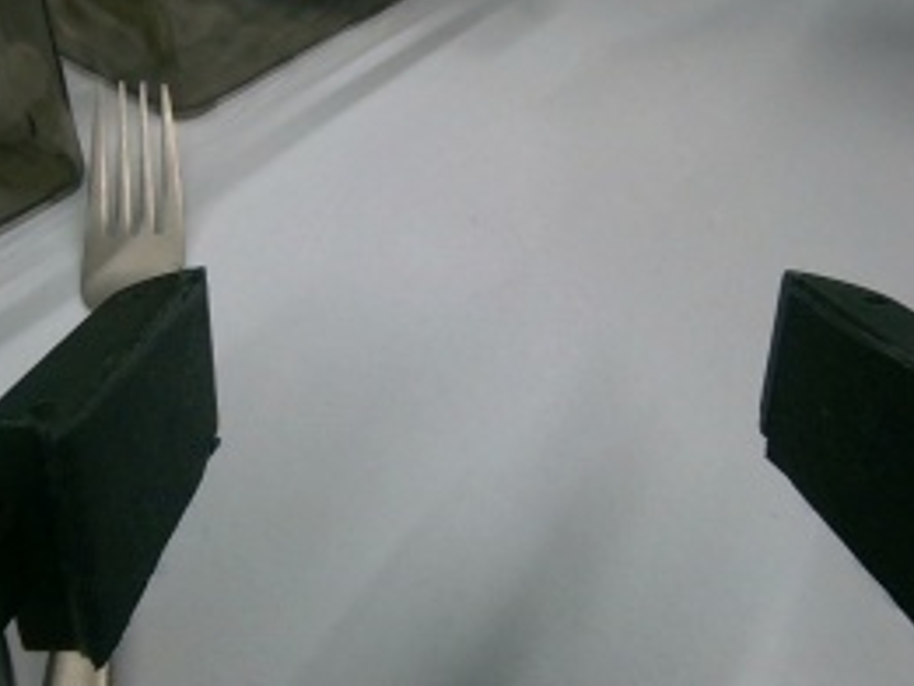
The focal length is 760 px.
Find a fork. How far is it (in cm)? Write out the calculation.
Pixel: (134, 197)
Opposite edges: (89, 194), (183, 194)
Apparent span = 183 - 89 = 94 px
Real span ~ 2.5 cm
Distance = focal length * real span / apparent span = 760 * 2.5 / 94 = 20.2 cm
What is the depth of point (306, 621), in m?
0.13
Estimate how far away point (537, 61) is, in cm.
28.1
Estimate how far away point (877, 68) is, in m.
0.30
